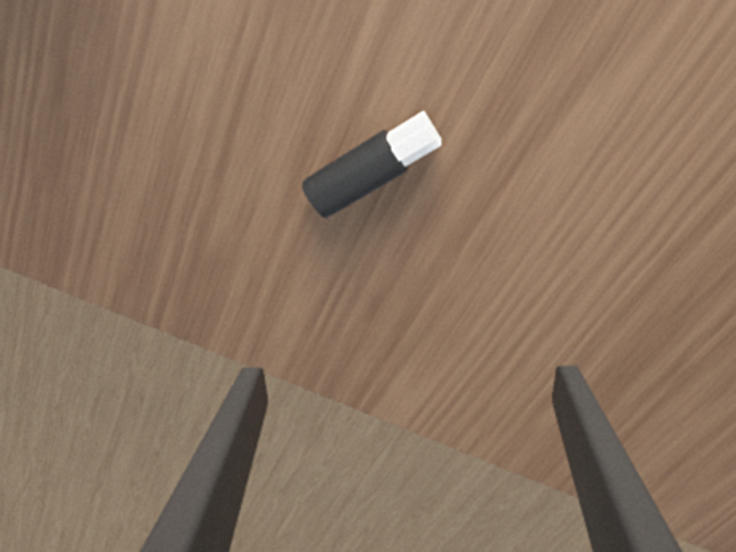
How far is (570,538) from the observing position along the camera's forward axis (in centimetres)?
126.2

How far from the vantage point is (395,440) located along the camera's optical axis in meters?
1.169

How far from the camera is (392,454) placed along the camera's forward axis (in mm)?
1190

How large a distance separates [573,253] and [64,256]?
8.26 inches

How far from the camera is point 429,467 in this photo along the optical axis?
3.928ft

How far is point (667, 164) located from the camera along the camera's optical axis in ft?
0.687

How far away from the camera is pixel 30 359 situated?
116.9 centimetres

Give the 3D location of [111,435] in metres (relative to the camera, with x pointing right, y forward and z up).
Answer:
(-0.512, 1.252, -0.323)

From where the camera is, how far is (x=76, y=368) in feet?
3.831

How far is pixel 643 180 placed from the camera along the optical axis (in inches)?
8.41

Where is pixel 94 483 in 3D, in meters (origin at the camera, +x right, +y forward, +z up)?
(-0.584, 1.337, -0.447)

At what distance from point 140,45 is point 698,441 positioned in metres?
0.290
